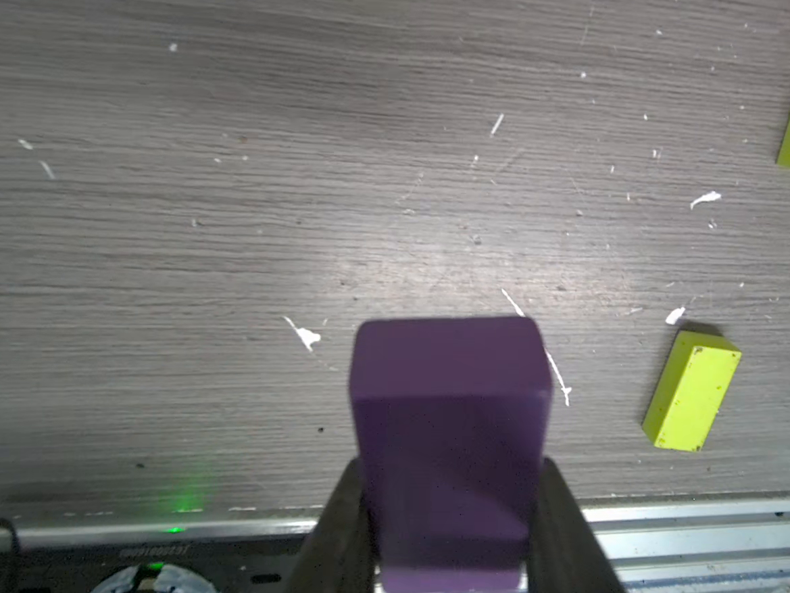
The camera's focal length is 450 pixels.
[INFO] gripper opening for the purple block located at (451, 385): 2.9 centimetres
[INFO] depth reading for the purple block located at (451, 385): 6.6 centimetres
